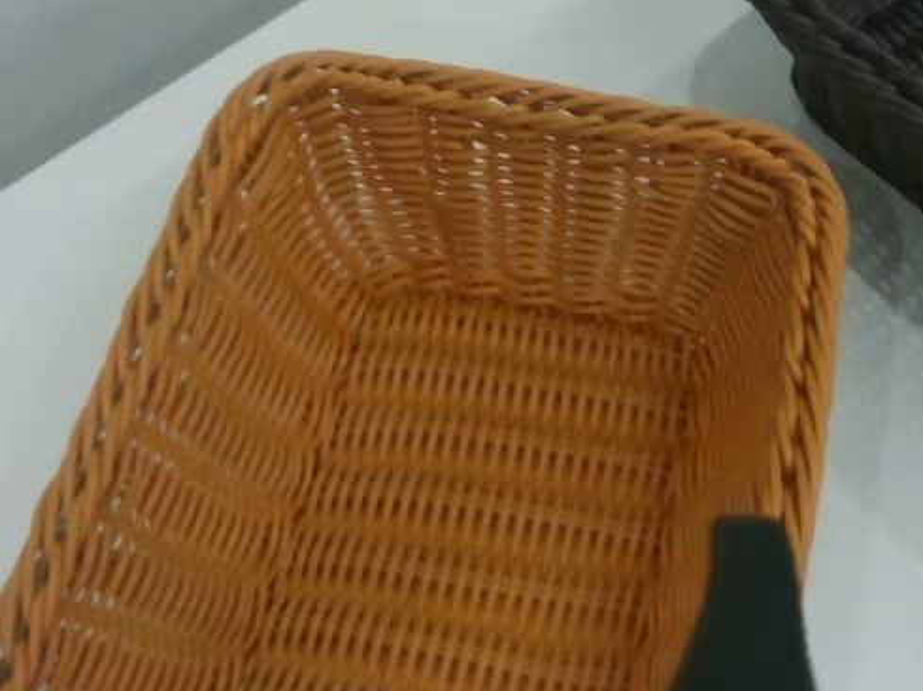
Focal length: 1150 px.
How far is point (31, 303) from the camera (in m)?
0.420
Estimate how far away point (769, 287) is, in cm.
35.2
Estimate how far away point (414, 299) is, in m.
0.412
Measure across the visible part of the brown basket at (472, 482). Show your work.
Real span ≈ 20.1 cm
Opposite edges: (80, 418), (825, 418)
Apparent span = 825 - 80 = 745 px
